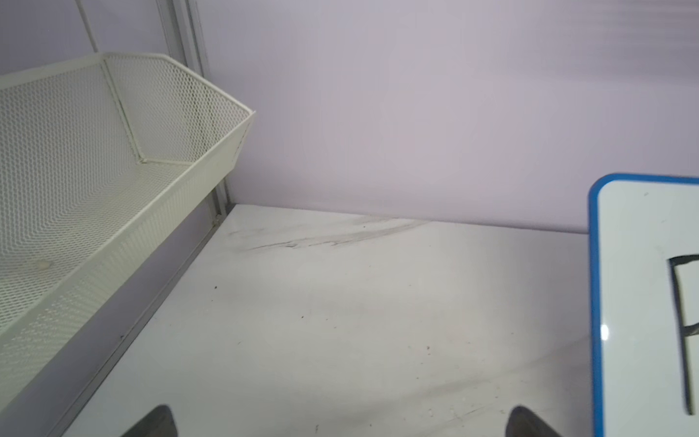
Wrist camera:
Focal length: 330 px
Prompt: Measure point (x=312, y=153) to point (x=610, y=219), straight line. I need it in millimetres. Format: JSON
Response: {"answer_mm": 376}

Prompt: Measure point (x=69, y=55) to point (x=434, y=374), straight line. I need it in millimetres. Format: JSON
Response: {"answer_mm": 423}

Prompt: Measure point (x=538, y=282) to point (x=1, y=97), straight line. I need it in millimetres. Format: JSON
Response: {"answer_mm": 518}

